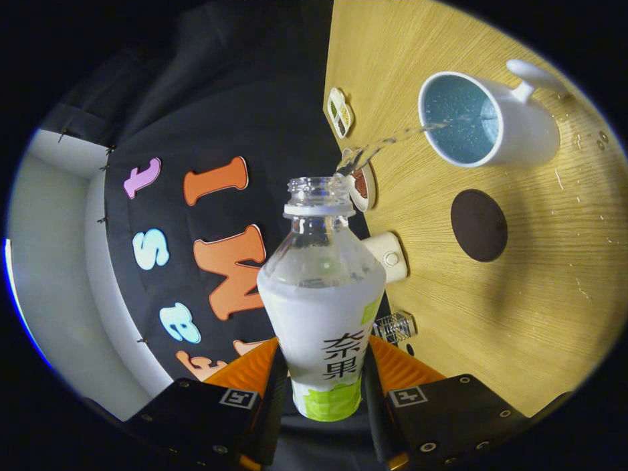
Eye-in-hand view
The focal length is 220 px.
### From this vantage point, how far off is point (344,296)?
It's about 8 cm away.

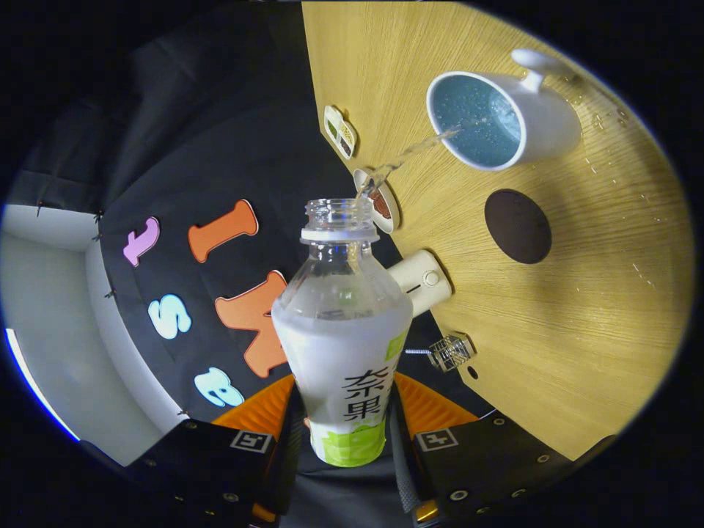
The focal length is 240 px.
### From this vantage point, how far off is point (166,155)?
It's about 78 cm away.

